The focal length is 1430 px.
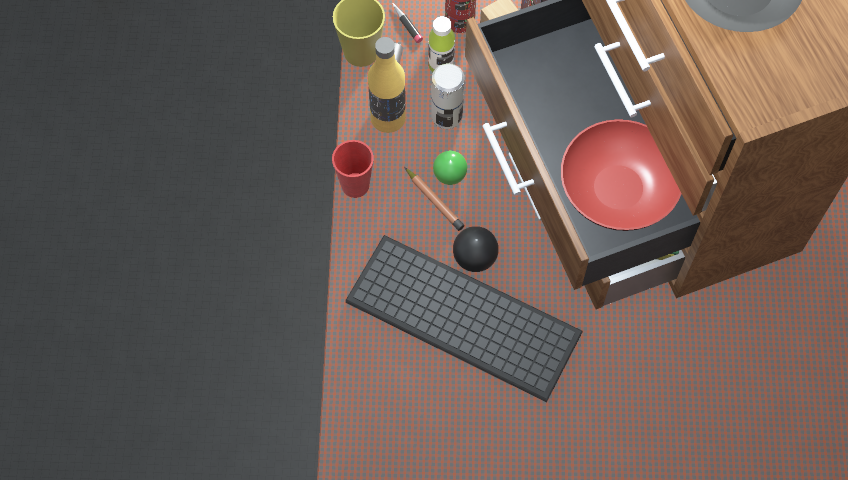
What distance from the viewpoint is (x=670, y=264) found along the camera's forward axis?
2.215 m

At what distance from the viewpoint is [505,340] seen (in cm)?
224.7

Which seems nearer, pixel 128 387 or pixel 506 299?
pixel 506 299

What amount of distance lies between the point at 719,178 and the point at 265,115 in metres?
1.680

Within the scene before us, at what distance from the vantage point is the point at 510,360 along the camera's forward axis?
2234 mm

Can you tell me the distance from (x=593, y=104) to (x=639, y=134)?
102mm

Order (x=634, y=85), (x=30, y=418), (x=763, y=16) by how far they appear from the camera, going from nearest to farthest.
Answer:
(x=763, y=16) < (x=634, y=85) < (x=30, y=418)

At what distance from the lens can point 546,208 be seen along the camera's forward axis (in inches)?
83.98

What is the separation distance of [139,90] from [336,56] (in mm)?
481

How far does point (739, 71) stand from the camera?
185.1cm

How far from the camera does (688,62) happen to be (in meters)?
1.877

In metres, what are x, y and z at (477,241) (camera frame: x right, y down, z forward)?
(0.085, 0.002, 2.254)

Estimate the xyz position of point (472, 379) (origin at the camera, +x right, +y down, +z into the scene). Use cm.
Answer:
(7.6, 21.9, 223.9)

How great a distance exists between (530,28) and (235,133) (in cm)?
126.4

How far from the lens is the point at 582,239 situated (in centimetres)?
217.4

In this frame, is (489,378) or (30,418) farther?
(30,418)

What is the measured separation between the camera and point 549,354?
2.238 meters

